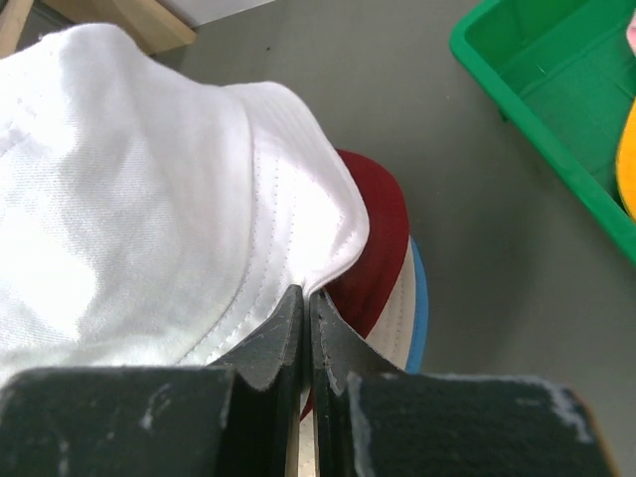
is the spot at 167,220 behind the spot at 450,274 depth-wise Nope
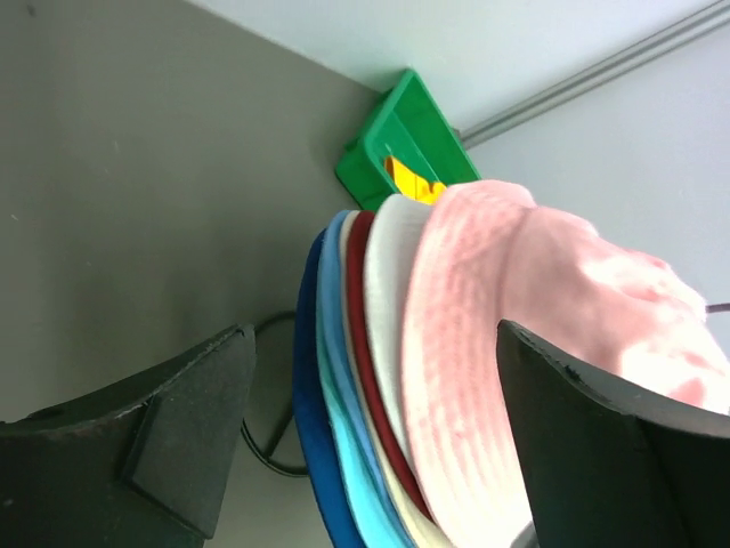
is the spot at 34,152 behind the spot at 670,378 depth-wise Yep
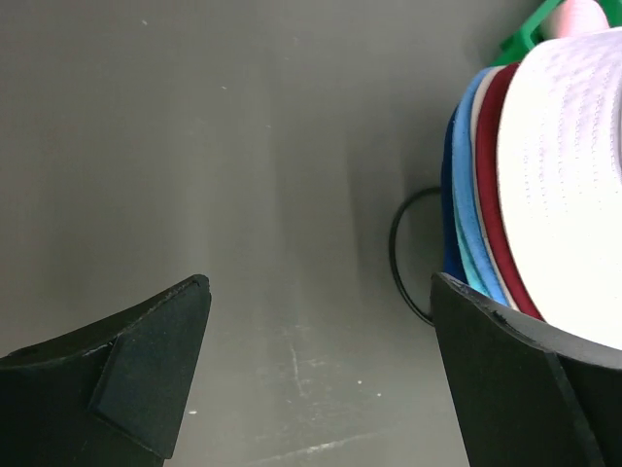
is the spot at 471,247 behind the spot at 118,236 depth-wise Nope
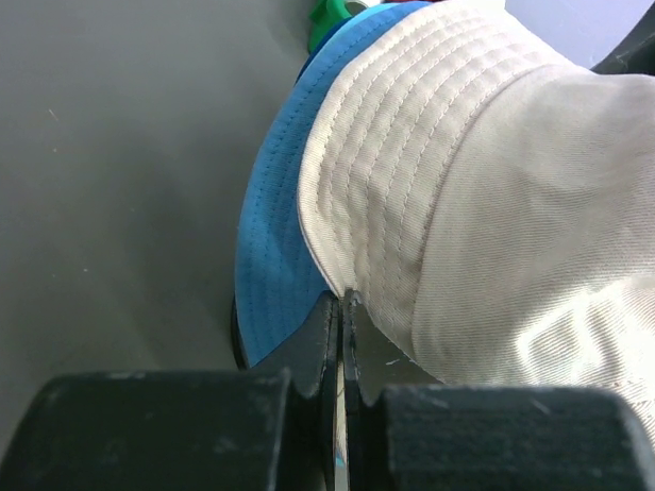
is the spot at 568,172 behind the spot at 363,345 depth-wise Yep
